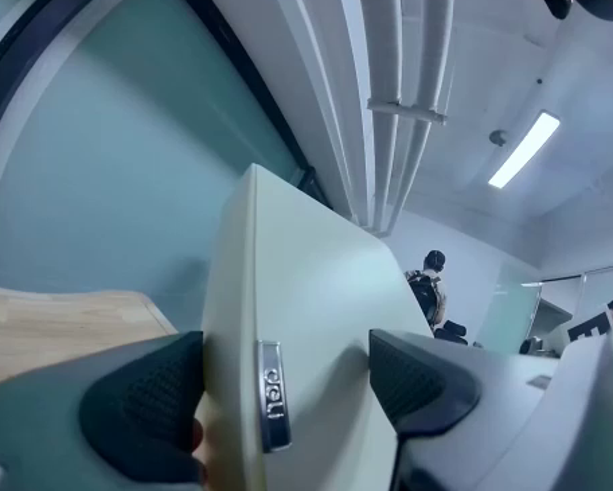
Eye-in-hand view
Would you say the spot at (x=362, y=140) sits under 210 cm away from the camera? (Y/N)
Y
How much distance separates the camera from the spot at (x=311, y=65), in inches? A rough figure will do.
28 in
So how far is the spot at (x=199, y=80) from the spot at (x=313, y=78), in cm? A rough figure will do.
52 cm
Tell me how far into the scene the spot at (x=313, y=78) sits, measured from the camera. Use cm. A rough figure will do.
78 cm
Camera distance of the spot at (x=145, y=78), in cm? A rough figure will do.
47 cm
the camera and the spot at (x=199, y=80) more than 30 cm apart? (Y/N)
Y
